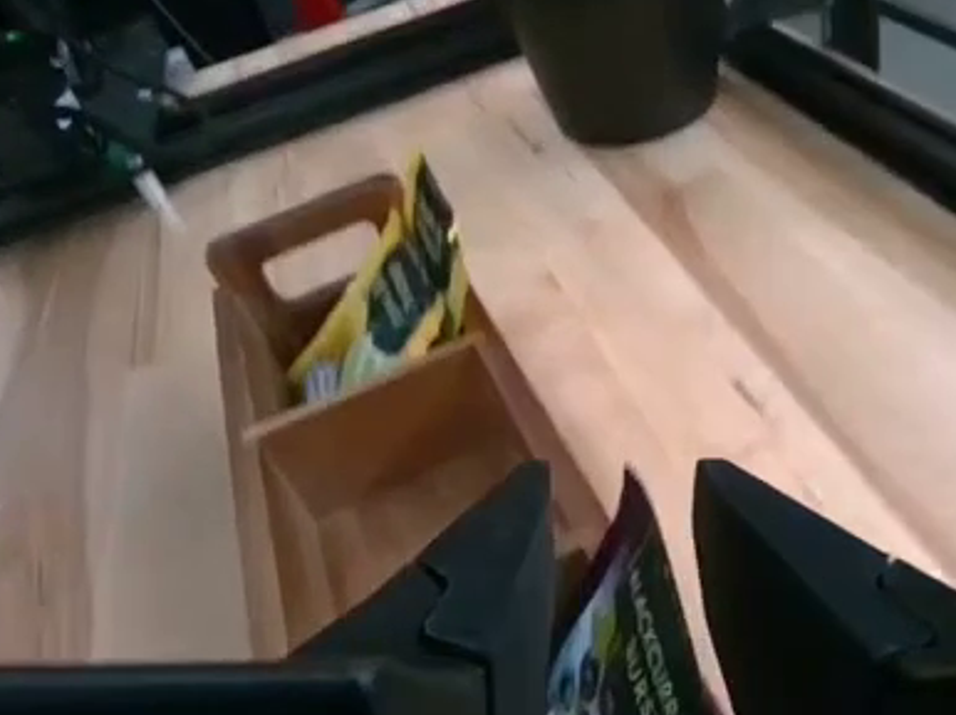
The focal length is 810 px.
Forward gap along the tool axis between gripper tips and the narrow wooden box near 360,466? It's 0.112 m.
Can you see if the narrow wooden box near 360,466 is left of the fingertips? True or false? true
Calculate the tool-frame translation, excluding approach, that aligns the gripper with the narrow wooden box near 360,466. It's 0.069 m to the left and 0.058 m down.
